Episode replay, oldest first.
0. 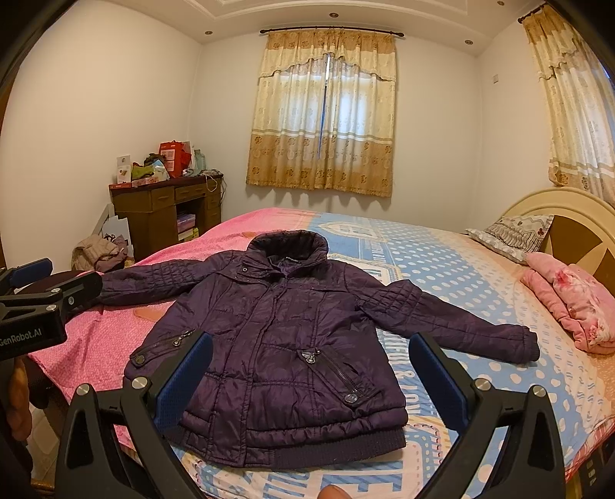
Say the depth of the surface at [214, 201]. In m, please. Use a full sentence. The picture puts the surface at [214, 201] at a depth of 2.33m.
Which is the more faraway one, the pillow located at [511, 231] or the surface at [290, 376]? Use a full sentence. Of the pillow located at [511, 231] and the surface at [290, 376], the one sitting further away is the pillow located at [511, 231].
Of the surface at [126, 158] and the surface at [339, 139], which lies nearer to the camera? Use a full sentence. Of the two, the surface at [126, 158] and the surface at [339, 139], the one nearest the camera is the surface at [126, 158].
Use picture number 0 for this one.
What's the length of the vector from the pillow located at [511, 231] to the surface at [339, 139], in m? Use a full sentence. The pillow located at [511, 231] and the surface at [339, 139] are 1.69m apart.
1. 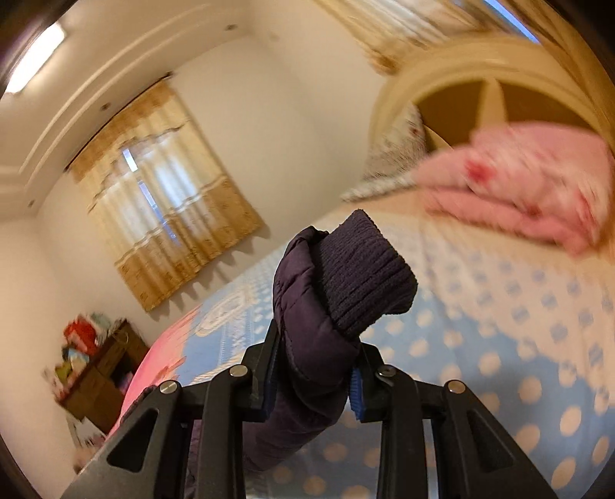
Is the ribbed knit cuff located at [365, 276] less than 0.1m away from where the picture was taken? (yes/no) Yes.
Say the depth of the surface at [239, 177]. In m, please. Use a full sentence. From where the picture was taken, the surface at [239, 177] is about 1.93m away.
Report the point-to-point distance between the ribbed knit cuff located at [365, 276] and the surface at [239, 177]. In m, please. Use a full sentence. The surface at [239, 177] lies at a distance from the ribbed knit cuff located at [365, 276] of about 2.10m.
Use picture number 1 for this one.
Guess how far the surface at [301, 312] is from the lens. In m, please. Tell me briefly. The camera depth at the surface at [301, 312] is 0.09m.
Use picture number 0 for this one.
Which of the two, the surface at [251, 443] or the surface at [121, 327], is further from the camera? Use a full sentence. Depth comparison of the surface at [251, 443] and the surface at [121, 327]: the farther is the surface at [121, 327].
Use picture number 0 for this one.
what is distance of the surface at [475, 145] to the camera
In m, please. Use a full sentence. The z-distance from the camera to the surface at [475, 145] is 1.77m.
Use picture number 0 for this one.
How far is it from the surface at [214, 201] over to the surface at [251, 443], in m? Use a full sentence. The Euclidean distance from the surface at [214, 201] to the surface at [251, 443] measures 2.47m.
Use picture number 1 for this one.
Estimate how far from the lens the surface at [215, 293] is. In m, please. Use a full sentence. In camera coordinates, the surface at [215, 293] has a depth of 1.30m.
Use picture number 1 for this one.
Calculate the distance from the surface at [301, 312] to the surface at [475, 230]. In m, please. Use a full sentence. The straight-line distance between the surface at [301, 312] and the surface at [475, 230] is 0.54m.
